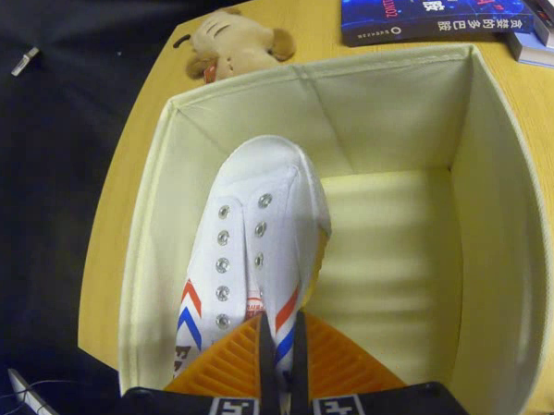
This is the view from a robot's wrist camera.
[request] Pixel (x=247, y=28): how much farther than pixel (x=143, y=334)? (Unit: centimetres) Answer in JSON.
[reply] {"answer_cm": 24.0}
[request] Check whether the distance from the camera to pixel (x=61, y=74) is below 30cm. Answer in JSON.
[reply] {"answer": false}
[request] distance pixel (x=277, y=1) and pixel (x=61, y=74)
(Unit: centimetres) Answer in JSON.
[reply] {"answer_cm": 71.6}
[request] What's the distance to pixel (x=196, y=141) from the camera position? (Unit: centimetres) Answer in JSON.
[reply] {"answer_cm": 20.4}
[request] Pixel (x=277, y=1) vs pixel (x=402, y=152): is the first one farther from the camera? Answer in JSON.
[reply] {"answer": true}
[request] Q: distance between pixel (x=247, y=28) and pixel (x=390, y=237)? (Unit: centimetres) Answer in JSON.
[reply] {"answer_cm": 38.9}
